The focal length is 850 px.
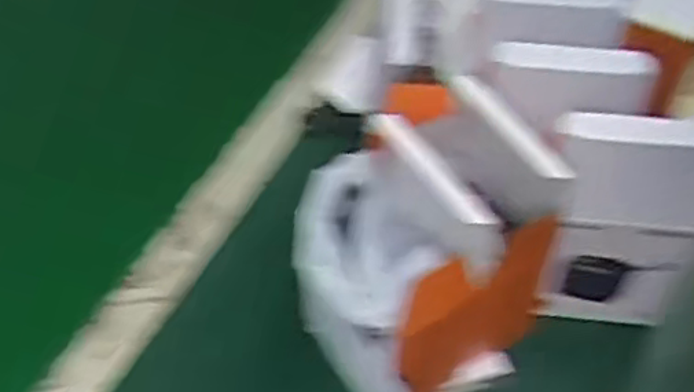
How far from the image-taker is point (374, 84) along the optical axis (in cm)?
73.4

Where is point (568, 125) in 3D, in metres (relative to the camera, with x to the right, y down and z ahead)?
(0.130, -0.041, 0.502)

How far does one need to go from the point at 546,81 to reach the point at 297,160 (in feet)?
0.78

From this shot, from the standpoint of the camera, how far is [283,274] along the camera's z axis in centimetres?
62.6

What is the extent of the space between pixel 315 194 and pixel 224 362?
0.16 m

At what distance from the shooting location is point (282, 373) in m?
0.61

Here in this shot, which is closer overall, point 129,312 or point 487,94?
point 487,94

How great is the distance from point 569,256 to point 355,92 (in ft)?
0.85

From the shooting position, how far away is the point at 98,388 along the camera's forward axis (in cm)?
57.3

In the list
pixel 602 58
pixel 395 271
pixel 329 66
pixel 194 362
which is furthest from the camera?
pixel 329 66

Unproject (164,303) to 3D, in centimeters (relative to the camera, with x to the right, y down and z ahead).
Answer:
(-13.3, 7.8, 61.5)

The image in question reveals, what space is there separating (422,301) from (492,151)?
0.434 feet

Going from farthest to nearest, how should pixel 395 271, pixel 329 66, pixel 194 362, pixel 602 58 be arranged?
pixel 329 66
pixel 194 362
pixel 602 58
pixel 395 271

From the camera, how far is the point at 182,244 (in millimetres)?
643

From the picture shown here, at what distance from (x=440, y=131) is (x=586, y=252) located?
0.401 feet

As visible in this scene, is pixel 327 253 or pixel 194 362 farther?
pixel 194 362

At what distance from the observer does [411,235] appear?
0.50 meters

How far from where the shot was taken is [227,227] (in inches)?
26.19

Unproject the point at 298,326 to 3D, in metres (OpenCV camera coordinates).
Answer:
(-0.035, 0.095, 0.619)

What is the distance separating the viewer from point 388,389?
20.38 inches

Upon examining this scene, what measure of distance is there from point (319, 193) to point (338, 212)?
2.0cm

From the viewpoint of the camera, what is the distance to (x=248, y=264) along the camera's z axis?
0.62 m

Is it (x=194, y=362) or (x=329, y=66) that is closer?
(x=194, y=362)
